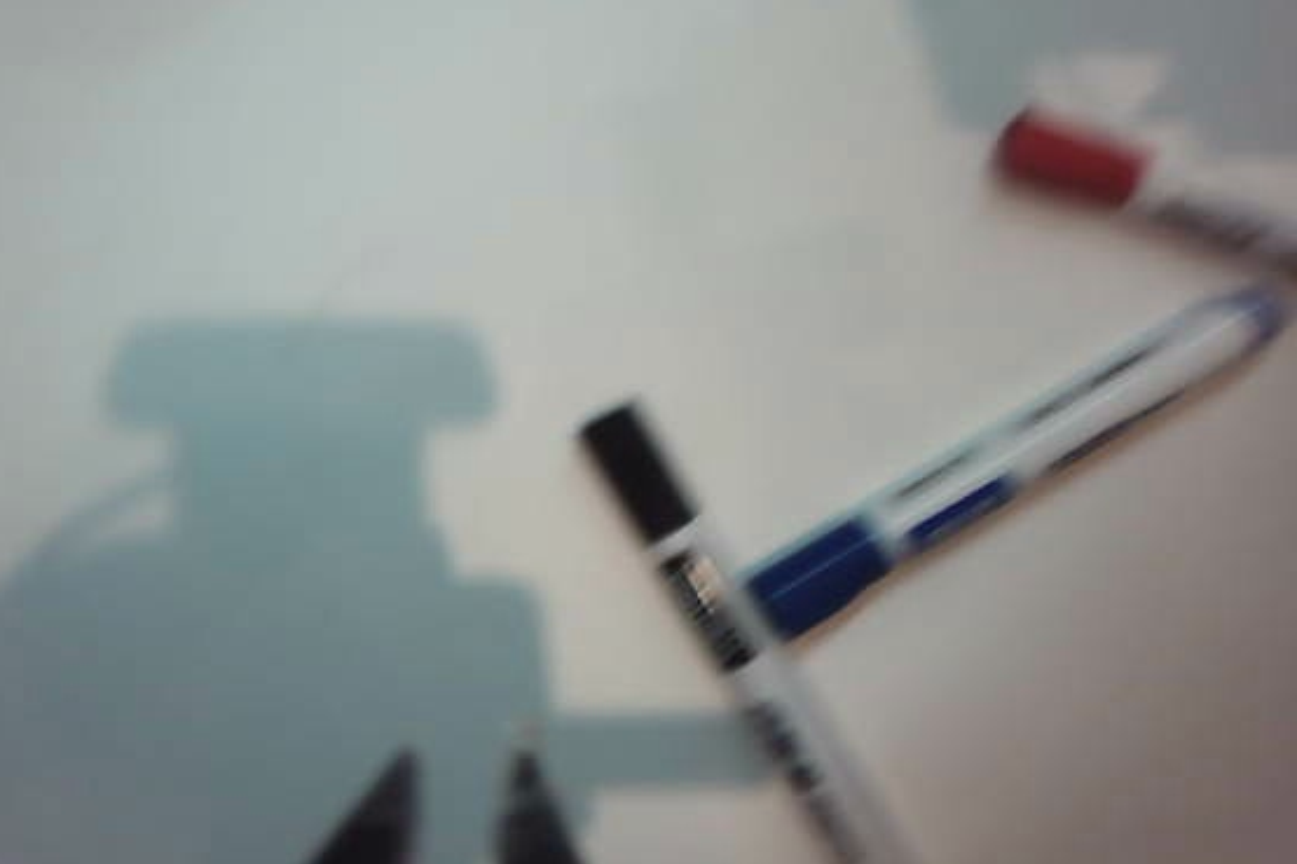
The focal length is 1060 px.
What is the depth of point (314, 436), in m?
0.253
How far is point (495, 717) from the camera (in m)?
0.244
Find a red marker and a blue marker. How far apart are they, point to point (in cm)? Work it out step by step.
Red marker: at (1050, 153), depth: about 25.9 cm
Blue marker: at (965, 483), depth: about 24.0 cm
Gap in the image plane: about 8.3 cm
Depth gap = 25.9 - 24.0 = 1.9 cm
Straight-line distance = sqrt(gap in the image plane^2 + depth gap^2) = sqrt(8.3^2 + 1.9^2) = 8.5 cm
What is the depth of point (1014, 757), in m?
0.245
